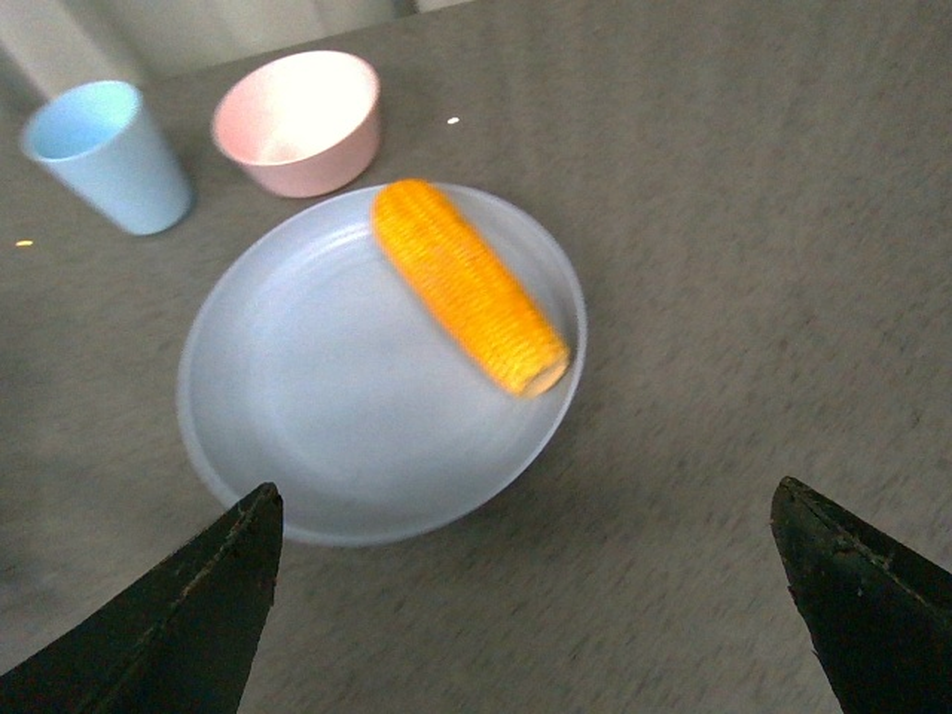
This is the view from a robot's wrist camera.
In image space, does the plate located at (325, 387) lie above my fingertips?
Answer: Yes.
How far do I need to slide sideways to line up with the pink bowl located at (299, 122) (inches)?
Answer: About 6 inches left, I think.
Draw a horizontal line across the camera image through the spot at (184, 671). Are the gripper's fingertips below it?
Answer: No.
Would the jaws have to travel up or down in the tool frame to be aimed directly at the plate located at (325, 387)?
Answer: The gripper should go down.
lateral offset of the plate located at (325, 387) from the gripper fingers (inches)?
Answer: Approximately 4 inches left.
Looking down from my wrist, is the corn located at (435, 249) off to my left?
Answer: Yes
